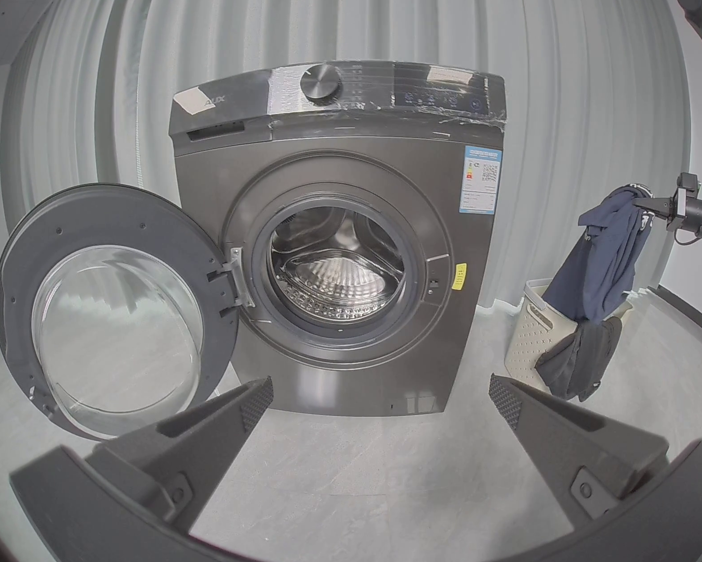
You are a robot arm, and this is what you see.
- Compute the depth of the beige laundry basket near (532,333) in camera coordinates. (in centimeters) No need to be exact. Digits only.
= 58
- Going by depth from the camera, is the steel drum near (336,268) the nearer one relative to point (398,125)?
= no
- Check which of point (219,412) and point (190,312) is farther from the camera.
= point (190,312)
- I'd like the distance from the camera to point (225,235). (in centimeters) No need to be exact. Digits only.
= 42
